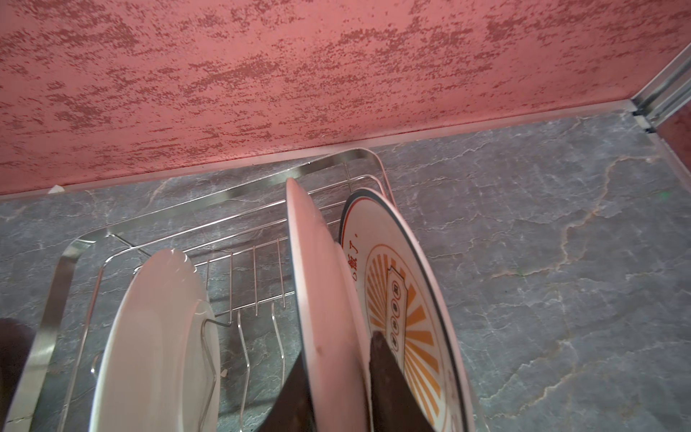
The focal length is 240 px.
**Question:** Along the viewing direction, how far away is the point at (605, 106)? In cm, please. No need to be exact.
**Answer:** Relative to the camera, the point at (605, 106) sits at a depth of 33cm.

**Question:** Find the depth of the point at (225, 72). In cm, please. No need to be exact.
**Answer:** From the viewpoint of this photo, the point at (225, 72) is 28cm away.

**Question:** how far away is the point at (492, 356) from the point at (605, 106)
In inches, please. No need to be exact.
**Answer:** The actual distance between the point at (605, 106) and the point at (492, 356) is close to 14in.

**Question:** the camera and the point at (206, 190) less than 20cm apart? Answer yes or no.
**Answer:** no

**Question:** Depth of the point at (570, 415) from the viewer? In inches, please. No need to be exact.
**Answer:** The range from the camera to the point at (570, 415) is 8in.

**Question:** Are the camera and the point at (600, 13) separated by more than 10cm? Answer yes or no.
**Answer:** yes

